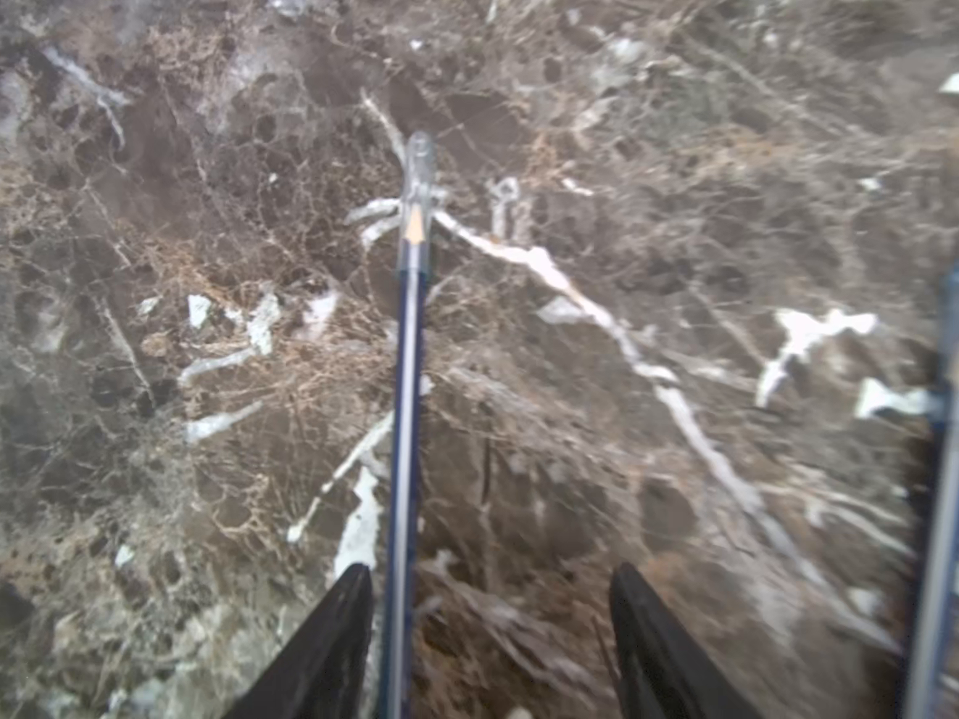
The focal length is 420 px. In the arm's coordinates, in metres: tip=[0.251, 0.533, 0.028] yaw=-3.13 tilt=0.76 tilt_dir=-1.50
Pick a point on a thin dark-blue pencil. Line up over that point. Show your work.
Thin dark-blue pencil: at (408, 394)
Going straight down, the gripper lands at: (490, 575)
Offset right in the picture ~ -0.023 m
Offset up in the picture ~ 0.044 m
Picture right, in the arm's axes = (cos(yaw), sin(yaw)) = (cos(-3.13), sin(-3.13)) = (-1.000, -0.012)
Picture up, in the arm's axes = (-sin(yaw), cos(yaw)) = (0.012, -1.000)
Move = offset right * picture right + offset up * picture up = -0.023 * (-1.000, -0.012) + 0.044 * (0.012, -1.000) = (0.024, -0.044) m
Goal = tip + move = (0.251, 0.533) + (0.024, -0.044) = (0.275, 0.489) m
Length of the move = sqrt(0.024**2 + (-0.044)**2) = 0.050 m
Lined up to begin with (within 0.02 m)? 0.050 >= 0.02, so no
